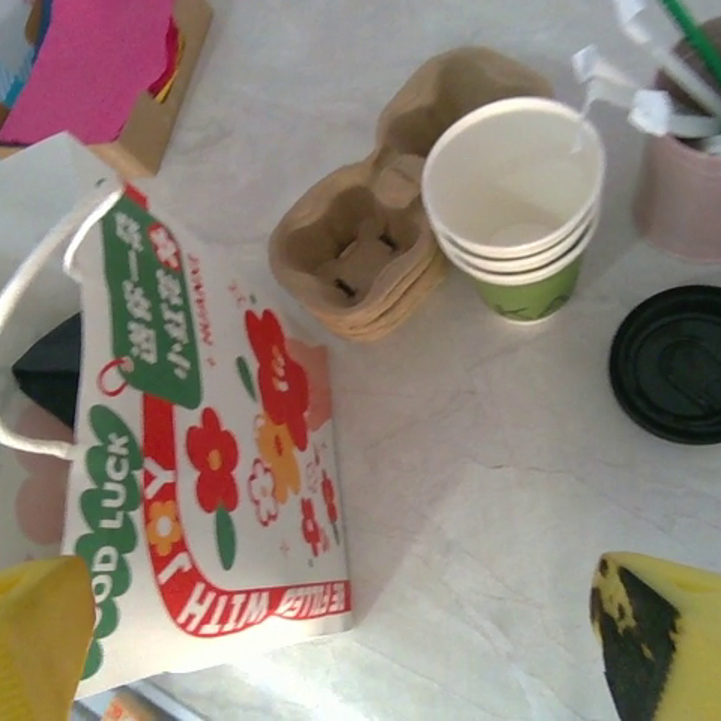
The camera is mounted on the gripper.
### Which direction, left or right, in the camera's frame, would you tell someone to slide the black lid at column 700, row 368 so it sits level with the gripper side to side?
(A) left
(B) right
A

### Which side of the image centre has room free of the black lid, left or right?
(A) left
(B) right
A

